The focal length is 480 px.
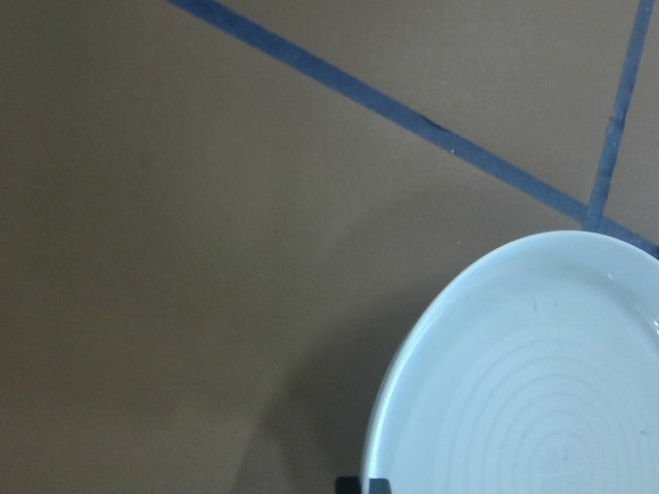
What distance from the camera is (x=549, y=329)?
19.5 cm

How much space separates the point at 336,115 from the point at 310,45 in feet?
0.099

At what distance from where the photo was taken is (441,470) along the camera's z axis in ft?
0.583

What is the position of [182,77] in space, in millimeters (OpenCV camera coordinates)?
(-55, -65, 180)

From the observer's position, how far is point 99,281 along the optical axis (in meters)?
0.166

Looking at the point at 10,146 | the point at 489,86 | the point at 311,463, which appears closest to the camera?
the point at 10,146

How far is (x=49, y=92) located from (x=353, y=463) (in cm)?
17.7

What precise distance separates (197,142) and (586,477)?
0.207 meters

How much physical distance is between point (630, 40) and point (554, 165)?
9.1 centimetres

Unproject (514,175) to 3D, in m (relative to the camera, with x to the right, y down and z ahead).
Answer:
(0.086, -0.035, 0.224)

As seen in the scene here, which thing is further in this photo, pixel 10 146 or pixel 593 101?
pixel 593 101

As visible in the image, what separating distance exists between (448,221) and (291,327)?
8.3 cm

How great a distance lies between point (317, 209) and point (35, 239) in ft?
0.328

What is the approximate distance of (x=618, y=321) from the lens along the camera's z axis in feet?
0.675

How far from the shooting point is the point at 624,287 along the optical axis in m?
0.202

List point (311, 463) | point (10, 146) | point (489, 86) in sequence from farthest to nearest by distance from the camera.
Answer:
point (489, 86) → point (311, 463) → point (10, 146)

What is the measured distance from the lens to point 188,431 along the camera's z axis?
0.171m

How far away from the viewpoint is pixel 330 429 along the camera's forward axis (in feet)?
0.610

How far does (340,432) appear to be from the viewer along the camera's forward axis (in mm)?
187

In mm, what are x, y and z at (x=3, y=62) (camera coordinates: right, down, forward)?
(-111, -64, 161)

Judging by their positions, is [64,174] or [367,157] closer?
[64,174]

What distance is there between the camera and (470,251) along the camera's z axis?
0.213 metres

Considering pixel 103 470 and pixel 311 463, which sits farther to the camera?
pixel 311 463
